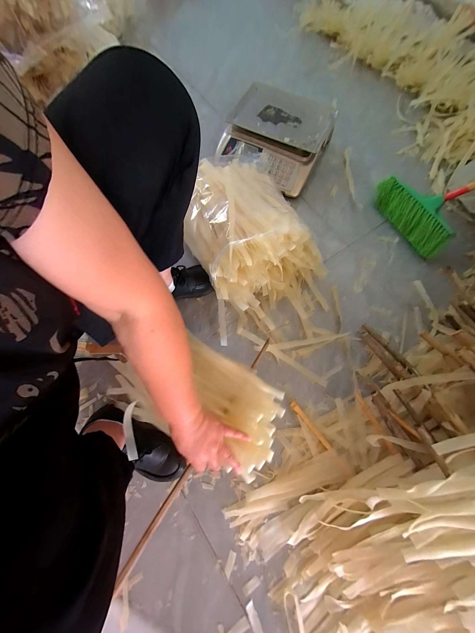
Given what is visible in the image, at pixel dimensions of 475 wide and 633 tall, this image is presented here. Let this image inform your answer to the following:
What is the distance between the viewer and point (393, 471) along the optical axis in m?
0.47

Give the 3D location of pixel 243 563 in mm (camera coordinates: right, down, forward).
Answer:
(14, 539, 482)

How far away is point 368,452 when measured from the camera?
1.764 ft

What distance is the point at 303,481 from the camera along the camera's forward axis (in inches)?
20.17

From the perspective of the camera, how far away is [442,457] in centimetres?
40.0

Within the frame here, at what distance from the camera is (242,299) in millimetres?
580

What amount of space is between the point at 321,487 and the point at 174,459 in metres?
0.34

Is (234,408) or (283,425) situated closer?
(234,408)

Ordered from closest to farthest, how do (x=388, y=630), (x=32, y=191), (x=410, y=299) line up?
(x=32, y=191) → (x=388, y=630) → (x=410, y=299)

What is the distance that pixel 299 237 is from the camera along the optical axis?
1.849ft

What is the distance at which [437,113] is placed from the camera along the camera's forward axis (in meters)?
0.90

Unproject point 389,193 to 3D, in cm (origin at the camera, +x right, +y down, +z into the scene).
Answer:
(50.3, -40.9, 73.4)

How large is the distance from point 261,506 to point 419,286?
2.487 feet

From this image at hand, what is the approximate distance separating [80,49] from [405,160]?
3.857 feet

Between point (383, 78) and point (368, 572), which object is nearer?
point (368, 572)

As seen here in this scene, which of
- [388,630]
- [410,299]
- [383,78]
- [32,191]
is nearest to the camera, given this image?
[32,191]

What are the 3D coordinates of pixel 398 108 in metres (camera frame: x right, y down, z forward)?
(0.661, -0.853, 0.908)

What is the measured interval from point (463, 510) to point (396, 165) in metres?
1.05

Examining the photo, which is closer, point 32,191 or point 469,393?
point 32,191

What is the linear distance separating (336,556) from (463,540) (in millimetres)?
226

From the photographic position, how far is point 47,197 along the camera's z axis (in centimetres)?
14.6

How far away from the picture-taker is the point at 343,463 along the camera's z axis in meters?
0.53

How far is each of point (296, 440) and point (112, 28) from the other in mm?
1767
